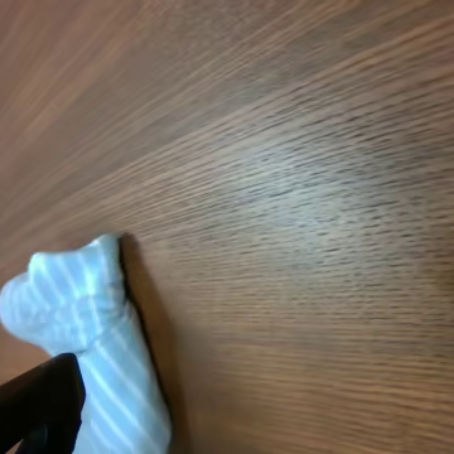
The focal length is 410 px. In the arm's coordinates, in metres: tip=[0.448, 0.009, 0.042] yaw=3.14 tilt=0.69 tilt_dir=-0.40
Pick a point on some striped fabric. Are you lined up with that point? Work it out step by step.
Striped fabric: at (67, 310)
Where the gripper would land if lowered straight down: (387, 306)
Offset right in the image ≈ -0.172 m
Offset up in the image ≈ -0.035 m
Image right, in the arm's axes = (cos(yaw), sin(yaw)) = (cos(3.14), sin(3.14)) = (-1.000, 0.002)
Image up, in the arm's axes = (-sin(yaw), cos(yaw)) = (-0.002, -1.000)
Move = offset right × image right + offset up × image up = -0.172 × (-1.000, 0.002) + (-0.035) × (-0.002, -1.000) = (0.172, 0.035) m
Goal = tip + move = (0.448, 0.009) + (0.172, 0.035) = (0.620, 0.044) m
Length of the move = √(0.172² + 0.035²) = 0.176 m
Lined up (within 0.02 m)? 0.176 ≥ 0.02, so no
